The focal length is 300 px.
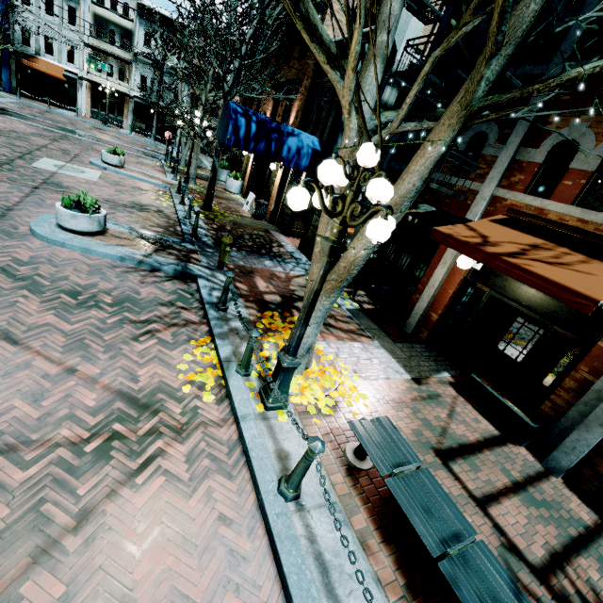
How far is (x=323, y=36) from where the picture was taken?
157 inches

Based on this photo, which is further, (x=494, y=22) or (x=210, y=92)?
(x=210, y=92)

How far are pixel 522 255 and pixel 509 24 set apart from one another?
134 inches

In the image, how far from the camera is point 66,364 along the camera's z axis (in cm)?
416

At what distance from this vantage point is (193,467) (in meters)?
3.50

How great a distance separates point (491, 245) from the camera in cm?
553

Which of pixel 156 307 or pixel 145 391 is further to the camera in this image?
pixel 156 307

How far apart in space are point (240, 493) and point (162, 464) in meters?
0.94

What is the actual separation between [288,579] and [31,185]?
1260 cm

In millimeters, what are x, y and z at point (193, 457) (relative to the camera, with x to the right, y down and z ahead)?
(-1291, 1866, 3607)

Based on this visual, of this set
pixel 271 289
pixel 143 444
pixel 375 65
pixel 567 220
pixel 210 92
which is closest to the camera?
pixel 375 65

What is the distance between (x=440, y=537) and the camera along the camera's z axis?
3008 mm

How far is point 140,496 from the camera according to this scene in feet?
10.1

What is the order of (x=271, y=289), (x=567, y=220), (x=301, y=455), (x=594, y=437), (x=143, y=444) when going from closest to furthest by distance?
1. (x=143, y=444)
2. (x=301, y=455)
3. (x=594, y=437)
4. (x=567, y=220)
5. (x=271, y=289)

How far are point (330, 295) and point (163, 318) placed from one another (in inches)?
129

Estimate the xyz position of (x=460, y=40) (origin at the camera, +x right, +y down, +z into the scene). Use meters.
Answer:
(2.04, -3.35, 3.88)

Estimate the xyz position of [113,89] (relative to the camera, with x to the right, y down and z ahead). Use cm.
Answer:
(-1744, -1962, 2797)

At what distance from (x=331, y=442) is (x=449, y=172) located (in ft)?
25.4

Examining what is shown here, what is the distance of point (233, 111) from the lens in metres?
9.53

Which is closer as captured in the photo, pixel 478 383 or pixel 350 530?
pixel 350 530

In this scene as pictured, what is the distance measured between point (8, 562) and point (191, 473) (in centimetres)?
150

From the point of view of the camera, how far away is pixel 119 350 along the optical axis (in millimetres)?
4699

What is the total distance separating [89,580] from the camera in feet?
8.00
